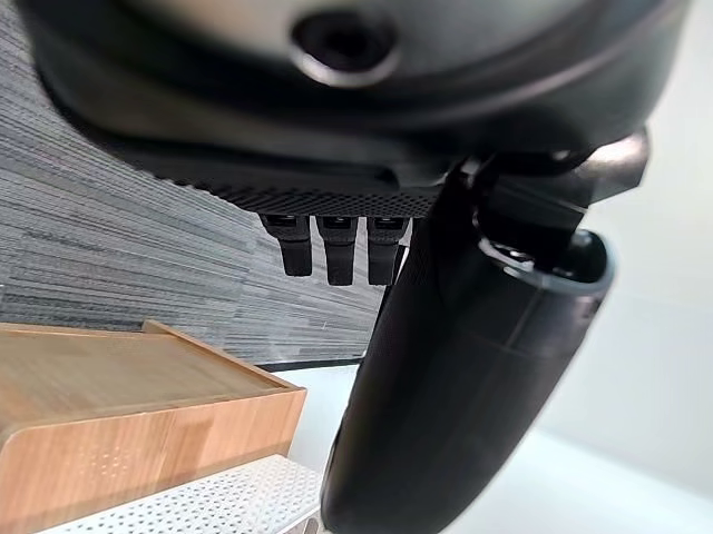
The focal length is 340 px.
Depth estimate for the spot at <108, 179>, please. No need to be exact.
Answer:
25 in
Depth estimate for the spot at <60, 151>, please. No need to be exact.
Answer:
22 in
Depth estimate for the spot at <97, 204>, please. No need to be exact.
Answer:
25 in
Depth estimate for the spot at <70, 110>, please. No need to be exact.
Answer:
2 in
